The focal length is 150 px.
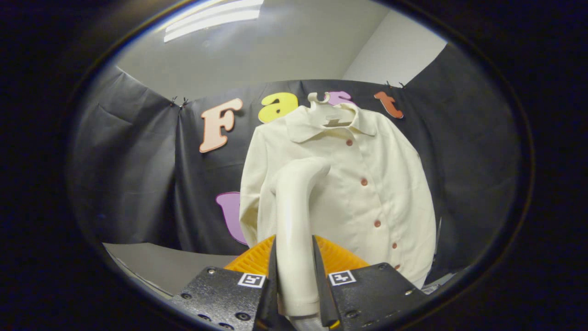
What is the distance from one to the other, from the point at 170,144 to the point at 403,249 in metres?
1.064

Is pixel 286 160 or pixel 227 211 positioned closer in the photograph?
pixel 286 160

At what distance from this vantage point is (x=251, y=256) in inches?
3.71

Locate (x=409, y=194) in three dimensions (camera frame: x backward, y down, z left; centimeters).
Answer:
(-27.3, 6.1, -25.7)

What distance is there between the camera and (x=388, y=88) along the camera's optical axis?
0.895 m

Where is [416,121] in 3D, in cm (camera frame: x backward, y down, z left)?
(-73.8, -39.4, -82.0)

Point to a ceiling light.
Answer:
(212, 20)

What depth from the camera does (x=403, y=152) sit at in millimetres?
320

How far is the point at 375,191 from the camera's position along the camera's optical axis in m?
0.277

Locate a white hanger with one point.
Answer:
[332, 114]

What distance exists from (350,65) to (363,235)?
2.682m

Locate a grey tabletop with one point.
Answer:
(156, 264)

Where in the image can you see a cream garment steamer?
(296,211)

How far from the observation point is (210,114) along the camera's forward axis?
2.328 ft

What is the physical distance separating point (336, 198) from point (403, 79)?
1.627m

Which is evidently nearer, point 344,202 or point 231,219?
point 344,202

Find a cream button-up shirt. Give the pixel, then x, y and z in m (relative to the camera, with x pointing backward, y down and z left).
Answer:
(368, 184), at (-0.282, 0.029, -0.144)

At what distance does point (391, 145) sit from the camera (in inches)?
12.93

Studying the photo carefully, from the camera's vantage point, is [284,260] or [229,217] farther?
[229,217]

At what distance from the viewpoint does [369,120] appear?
0.356 meters

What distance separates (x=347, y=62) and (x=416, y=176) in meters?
2.510

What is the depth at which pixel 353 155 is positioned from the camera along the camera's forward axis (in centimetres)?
30.5
